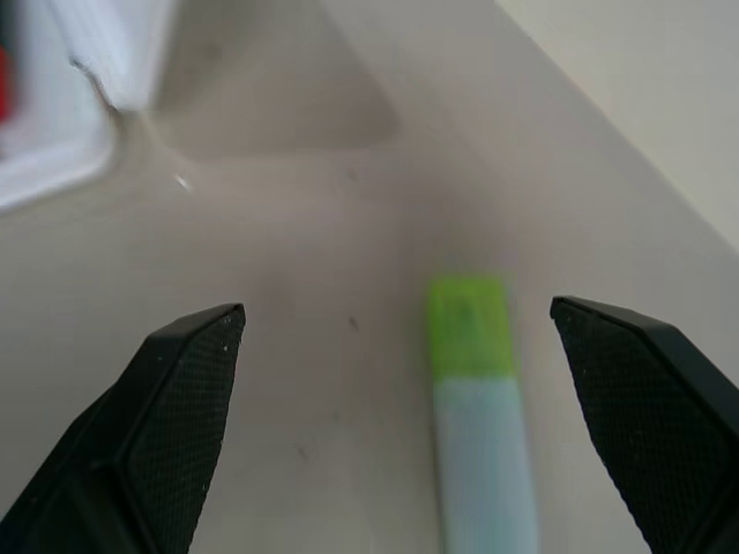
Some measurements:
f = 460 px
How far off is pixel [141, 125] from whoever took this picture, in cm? Pixel [141, 125] sits about 16.9 centimeters away.
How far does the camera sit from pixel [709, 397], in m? About 0.061 meters from the camera.
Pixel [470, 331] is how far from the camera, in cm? Close to 14.8 centimeters.
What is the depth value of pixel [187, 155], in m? Around 0.168 meters.
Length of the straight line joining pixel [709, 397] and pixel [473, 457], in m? About 0.082 meters.
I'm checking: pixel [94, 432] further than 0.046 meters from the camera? yes
